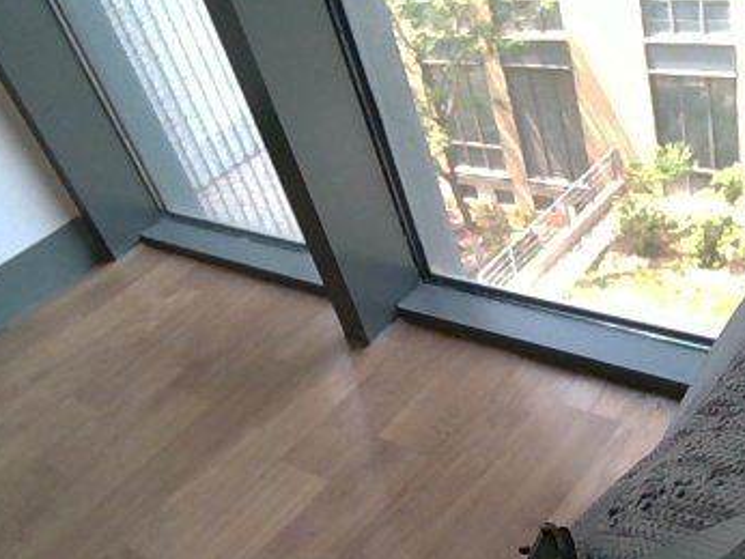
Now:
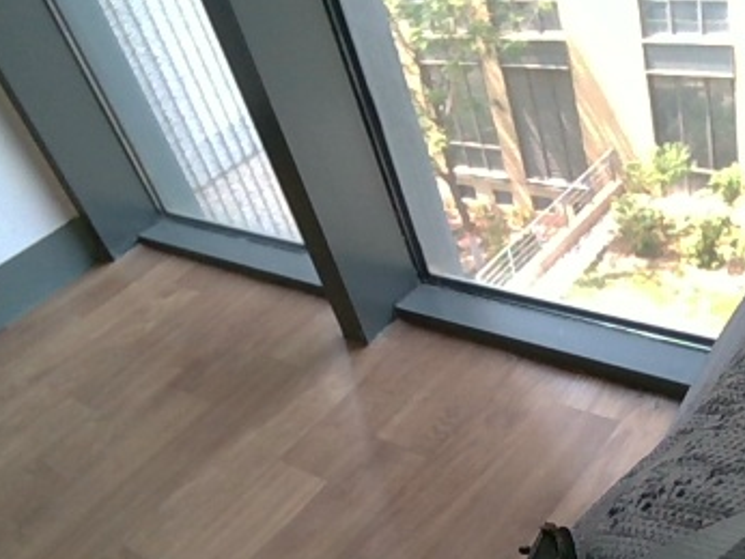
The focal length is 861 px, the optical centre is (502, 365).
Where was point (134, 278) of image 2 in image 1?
[136, 277]
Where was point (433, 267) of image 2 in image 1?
[435, 267]
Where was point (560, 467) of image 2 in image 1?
[562, 467]
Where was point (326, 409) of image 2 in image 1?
[327, 409]
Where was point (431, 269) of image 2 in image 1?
[433, 269]
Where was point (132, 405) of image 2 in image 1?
[133, 404]
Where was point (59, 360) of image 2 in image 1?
[60, 359]
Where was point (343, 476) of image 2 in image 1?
[344, 475]
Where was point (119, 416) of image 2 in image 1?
[120, 415]
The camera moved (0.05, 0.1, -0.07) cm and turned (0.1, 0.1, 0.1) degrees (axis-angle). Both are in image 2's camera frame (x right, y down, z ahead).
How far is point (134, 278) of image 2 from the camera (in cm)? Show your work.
Same point in image 1: (136, 277)
Lens distortion: small
Corrected for the turn = (136, 277) rotated by (-0.1, -0.1, -0.1) degrees = (134, 279)
Disparity in y = 279 - 278 = 1 px, too small to triangulate
Estimated depth ≈ 196.2 cm
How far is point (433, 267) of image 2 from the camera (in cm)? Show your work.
Same point in image 1: (435, 267)
Lens distortion: small
Corrected for the turn = (435, 267) rotated by (-0.1, -0.1, -0.1) degrees = (433, 269)
Disparity in y = 269 - 267 = 2 px, too small to triangulate
Estimated depth ≈ 159.0 cm
